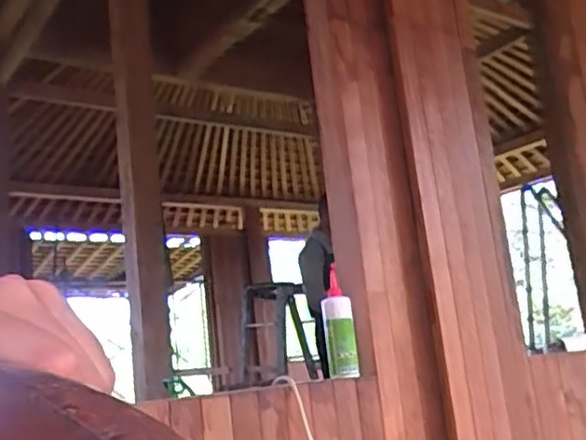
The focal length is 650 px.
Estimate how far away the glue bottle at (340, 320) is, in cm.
158.5
